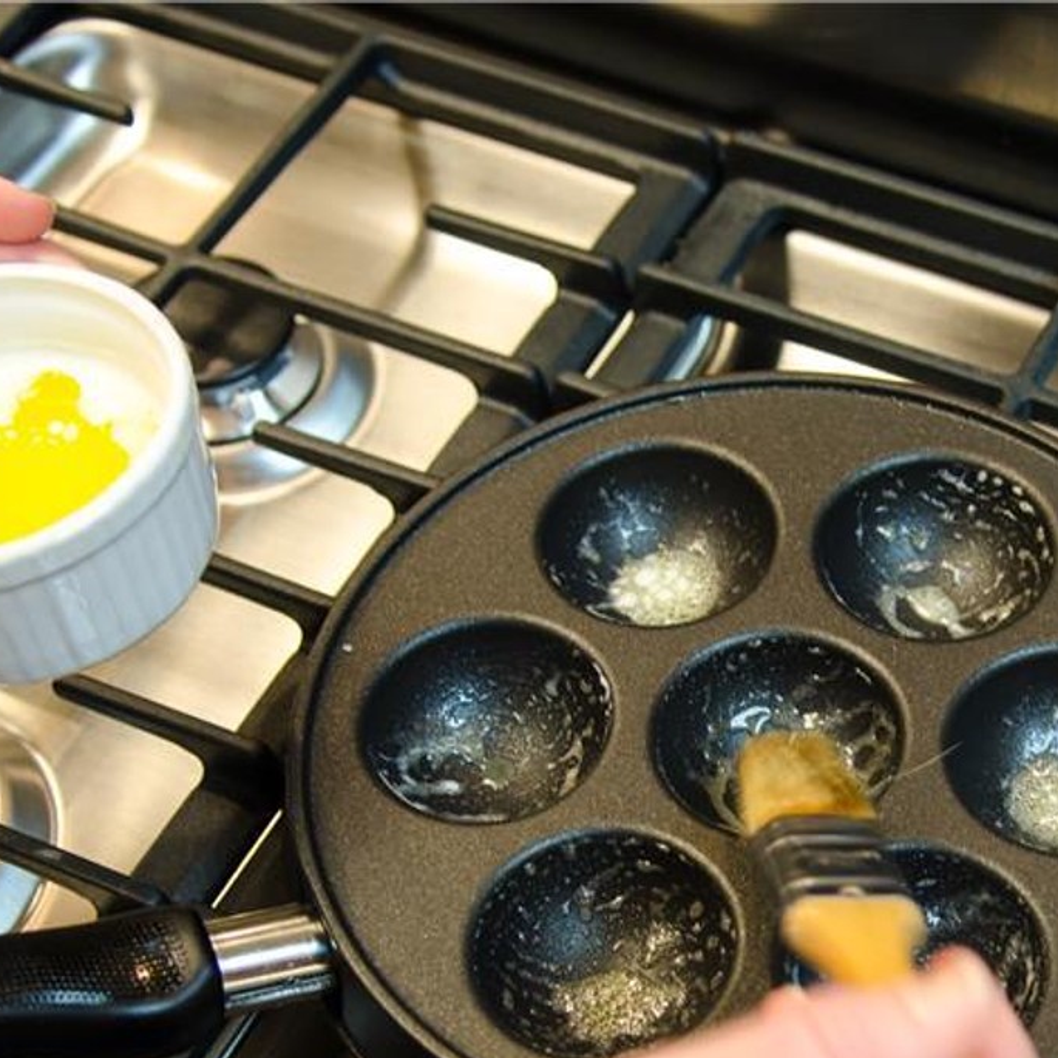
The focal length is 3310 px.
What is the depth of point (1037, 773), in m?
0.771
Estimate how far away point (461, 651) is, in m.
0.767
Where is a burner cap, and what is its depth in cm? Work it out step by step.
Location: (232, 331)
Opposite edges: (173, 294), (281, 362)
Span in pixels = sqrt((281 - 173)**2 + (362 - 294)**2) = 128 px
True span ~ 3.3 cm
Depth = focal length * true span / span in pixels = 3310 * 3.3 / 128 = 85.3 cm
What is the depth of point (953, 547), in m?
0.800
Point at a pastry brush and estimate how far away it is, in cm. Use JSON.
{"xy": [881, 947], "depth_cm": 64.2}
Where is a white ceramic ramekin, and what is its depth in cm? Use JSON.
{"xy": [39, 569], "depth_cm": 69.4}
